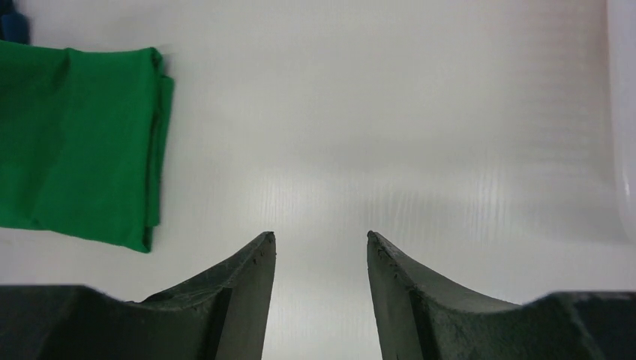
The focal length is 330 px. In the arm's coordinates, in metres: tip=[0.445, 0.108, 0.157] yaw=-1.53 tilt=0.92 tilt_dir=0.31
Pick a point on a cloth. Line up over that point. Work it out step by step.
Cloth: at (85, 100)
Spot straight below the gripper: (375, 225)
Error right in the picture ~ -0.332 m
Error up in the picture ~ 0.139 m
Picture right, in the arm's axes = (cos(yaw), sin(yaw)) = (cos(-1.53), sin(-1.53)) = (0.041, -0.999)
Picture up, in the arm's axes = (-sin(yaw), cos(yaw)) = (0.999, 0.041)
Move = error right * picture right + error up * picture up = -0.332 * (0.041, -0.999) + 0.139 * (0.999, 0.041) = (0.125, 0.337) m
Goal = tip + move = (0.445, 0.108) + (0.125, 0.337) = (0.570, 0.445) m
Distance to move = sqrt(0.125**2 + 0.337**2) = 0.359 m
Already lined up (within 0.02 m)? 0.359 >= 0.02, so no
